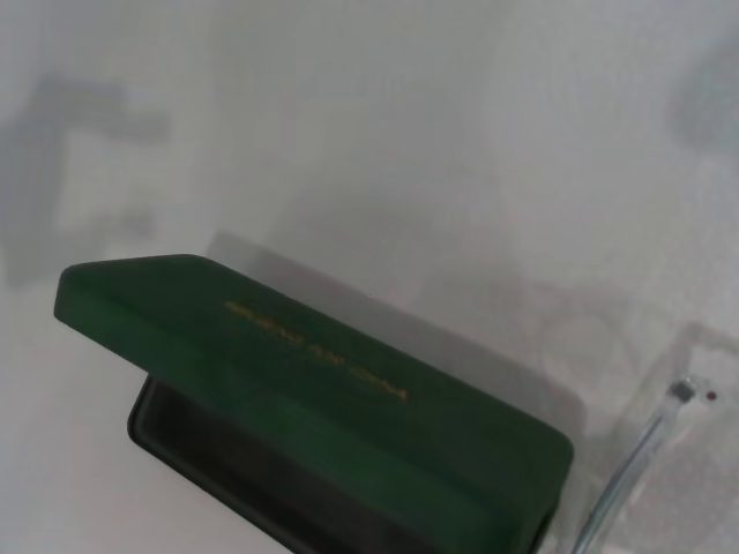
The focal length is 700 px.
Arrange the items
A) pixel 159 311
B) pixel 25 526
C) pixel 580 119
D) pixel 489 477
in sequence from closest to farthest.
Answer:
pixel 489 477 → pixel 159 311 → pixel 580 119 → pixel 25 526

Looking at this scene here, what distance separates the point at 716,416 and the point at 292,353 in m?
0.132

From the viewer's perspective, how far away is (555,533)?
0.748 feet

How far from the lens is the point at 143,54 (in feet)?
1.106

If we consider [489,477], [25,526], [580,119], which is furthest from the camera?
[25,526]

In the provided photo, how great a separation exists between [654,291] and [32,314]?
27.4 cm

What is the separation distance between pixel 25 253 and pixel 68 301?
0.143 m

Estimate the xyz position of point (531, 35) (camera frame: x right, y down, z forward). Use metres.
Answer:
(0.058, -0.091, 0.264)

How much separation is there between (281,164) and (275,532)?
0.482 ft

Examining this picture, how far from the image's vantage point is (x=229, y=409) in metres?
0.195

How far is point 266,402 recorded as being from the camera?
19.1cm

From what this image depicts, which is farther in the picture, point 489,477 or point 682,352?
point 682,352

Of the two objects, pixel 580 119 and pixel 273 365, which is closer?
pixel 273 365

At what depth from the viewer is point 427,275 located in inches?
10.31

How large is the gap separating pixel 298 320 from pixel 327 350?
24mm

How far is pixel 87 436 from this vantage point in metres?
0.308

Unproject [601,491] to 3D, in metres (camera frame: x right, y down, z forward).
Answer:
(0.071, 0.068, 0.225)

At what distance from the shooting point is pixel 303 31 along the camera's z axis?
0.304 m

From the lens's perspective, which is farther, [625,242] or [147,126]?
[147,126]

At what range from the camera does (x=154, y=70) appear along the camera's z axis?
0.333 metres

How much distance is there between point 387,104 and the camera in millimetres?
282

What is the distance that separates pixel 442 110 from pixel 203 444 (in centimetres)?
16.2

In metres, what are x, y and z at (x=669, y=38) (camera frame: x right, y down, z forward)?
(0.101, -0.083, 0.244)
